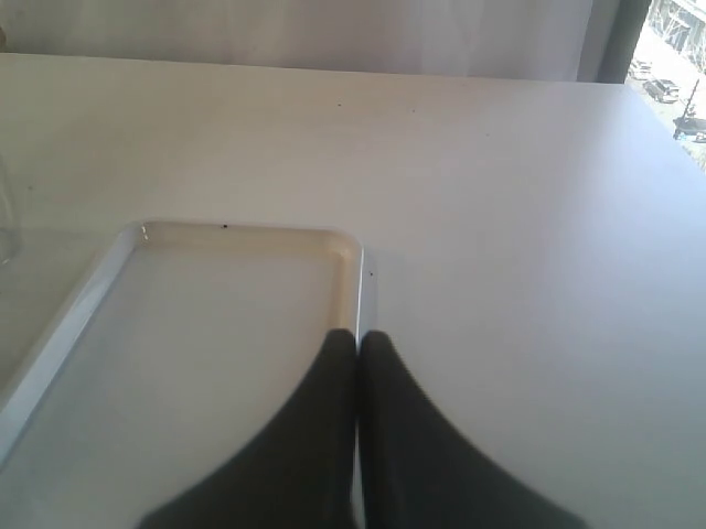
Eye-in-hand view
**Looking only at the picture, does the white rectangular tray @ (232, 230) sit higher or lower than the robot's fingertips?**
Higher.

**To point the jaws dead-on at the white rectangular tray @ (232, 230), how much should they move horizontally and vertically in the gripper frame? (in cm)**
8.8 cm to the left; 6.2 cm down.

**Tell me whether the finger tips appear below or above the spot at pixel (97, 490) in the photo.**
Above.

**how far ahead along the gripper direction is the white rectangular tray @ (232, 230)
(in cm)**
28.8 cm.

